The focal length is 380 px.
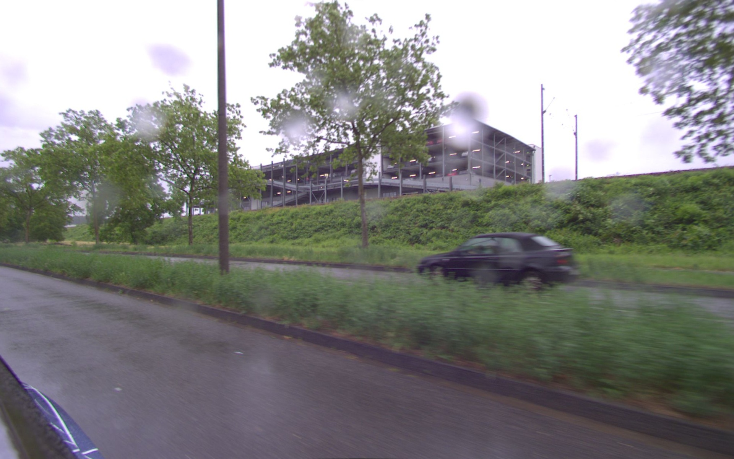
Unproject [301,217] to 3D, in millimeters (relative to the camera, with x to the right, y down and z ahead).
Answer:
(-7738, -1357, 49162)

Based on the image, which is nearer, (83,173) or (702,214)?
(702,214)

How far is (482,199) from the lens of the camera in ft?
106

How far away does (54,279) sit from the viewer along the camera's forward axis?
13.3 m

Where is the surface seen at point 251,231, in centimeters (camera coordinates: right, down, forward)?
(-1517, 53, 5277)

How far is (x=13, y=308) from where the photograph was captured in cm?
769

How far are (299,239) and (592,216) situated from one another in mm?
26862

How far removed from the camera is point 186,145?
26.2 m

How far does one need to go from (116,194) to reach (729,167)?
153 feet

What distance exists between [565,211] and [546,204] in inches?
79.3

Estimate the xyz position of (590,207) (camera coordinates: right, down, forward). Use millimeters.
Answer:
(15947, -1424, 26532)

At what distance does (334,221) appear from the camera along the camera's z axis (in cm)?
4301

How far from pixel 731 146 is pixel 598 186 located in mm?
19234

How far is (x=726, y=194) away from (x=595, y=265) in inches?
839

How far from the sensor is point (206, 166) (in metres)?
29.1

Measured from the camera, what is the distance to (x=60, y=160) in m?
31.9

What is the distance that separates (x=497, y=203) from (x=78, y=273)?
92.0 ft

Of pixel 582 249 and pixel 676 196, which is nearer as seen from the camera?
pixel 582 249

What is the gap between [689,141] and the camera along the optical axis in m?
10.7

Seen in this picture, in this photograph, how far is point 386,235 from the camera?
113 feet

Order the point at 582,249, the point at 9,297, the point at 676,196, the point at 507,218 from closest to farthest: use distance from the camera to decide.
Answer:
the point at 582,249, the point at 9,297, the point at 676,196, the point at 507,218

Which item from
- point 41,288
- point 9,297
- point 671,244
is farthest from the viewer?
point 671,244

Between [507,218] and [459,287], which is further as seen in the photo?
[507,218]
